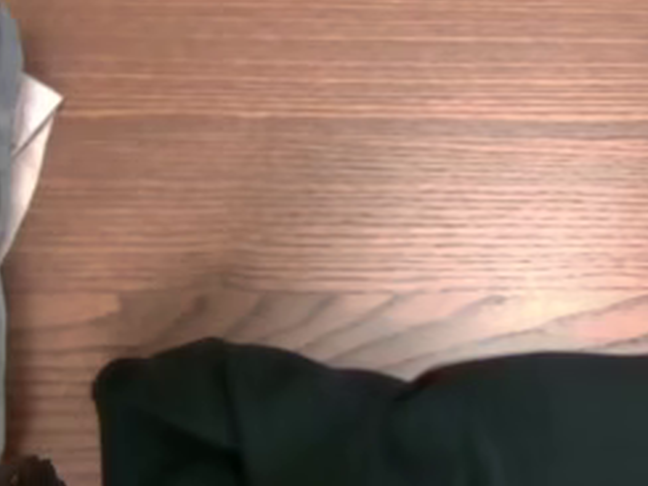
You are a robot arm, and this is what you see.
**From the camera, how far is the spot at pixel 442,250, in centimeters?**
43.4

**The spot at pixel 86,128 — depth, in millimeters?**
448

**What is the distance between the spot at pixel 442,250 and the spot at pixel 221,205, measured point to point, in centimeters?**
11.1

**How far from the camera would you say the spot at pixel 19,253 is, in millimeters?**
442

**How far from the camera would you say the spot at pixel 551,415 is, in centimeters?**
41.4

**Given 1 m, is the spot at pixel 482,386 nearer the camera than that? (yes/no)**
yes

